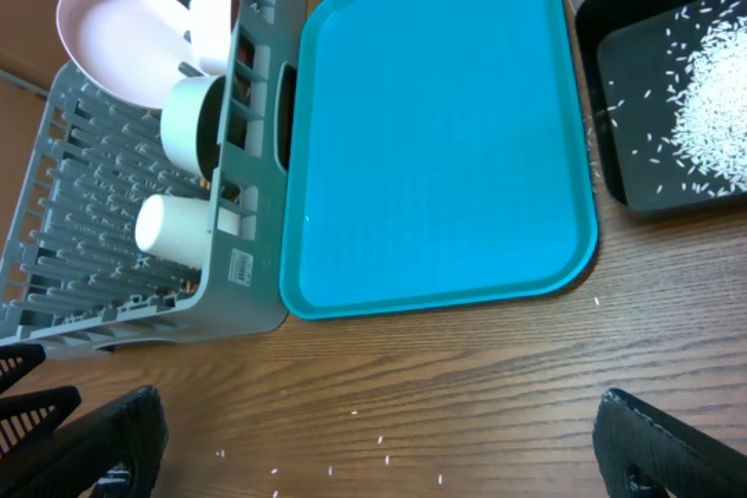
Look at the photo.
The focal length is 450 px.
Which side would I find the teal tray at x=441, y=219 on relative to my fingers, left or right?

right

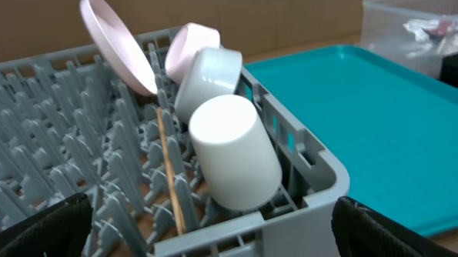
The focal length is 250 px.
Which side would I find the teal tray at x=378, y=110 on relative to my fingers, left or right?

right

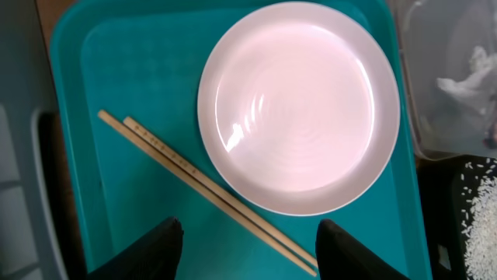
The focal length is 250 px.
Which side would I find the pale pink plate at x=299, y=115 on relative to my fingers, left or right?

right

